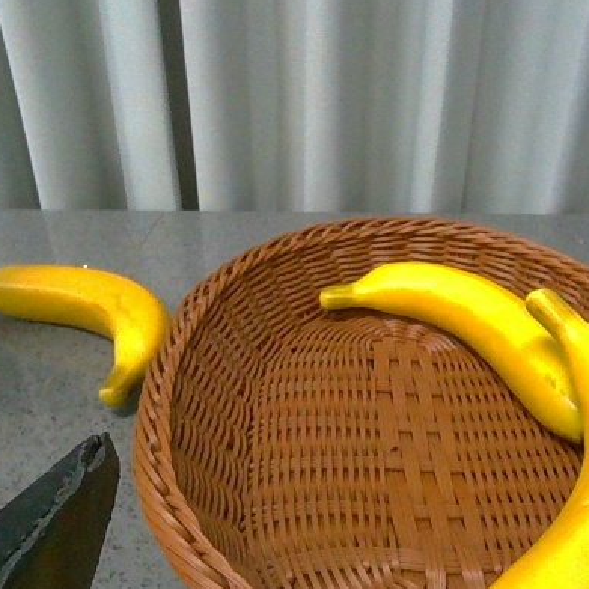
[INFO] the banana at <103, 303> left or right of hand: left
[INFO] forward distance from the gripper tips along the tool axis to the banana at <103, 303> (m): 0.266
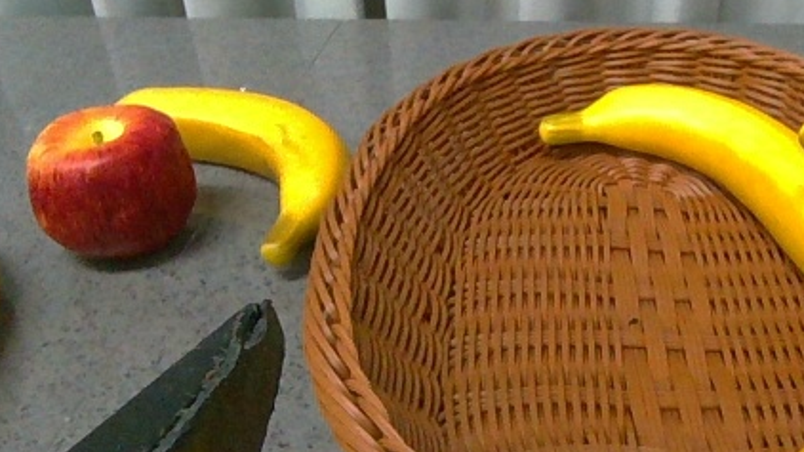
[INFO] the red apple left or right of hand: left
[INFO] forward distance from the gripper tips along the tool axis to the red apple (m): 0.206
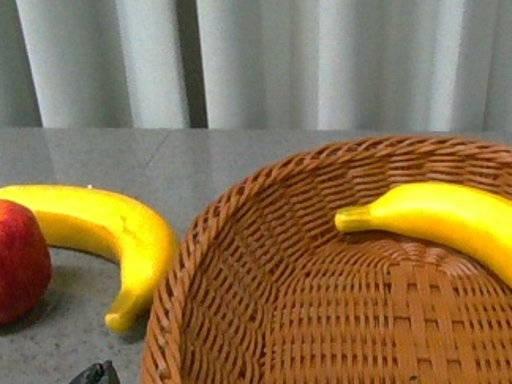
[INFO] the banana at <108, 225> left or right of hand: left
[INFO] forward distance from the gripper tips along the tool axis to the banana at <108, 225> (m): 0.268
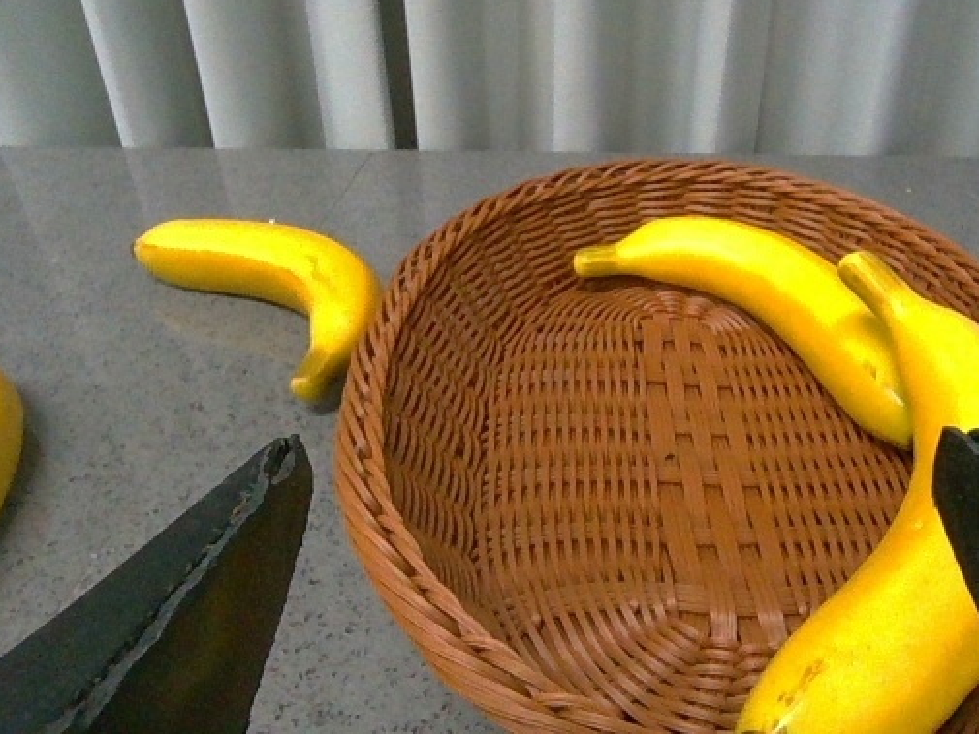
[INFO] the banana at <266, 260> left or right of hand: left
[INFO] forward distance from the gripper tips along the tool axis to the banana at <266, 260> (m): 0.279
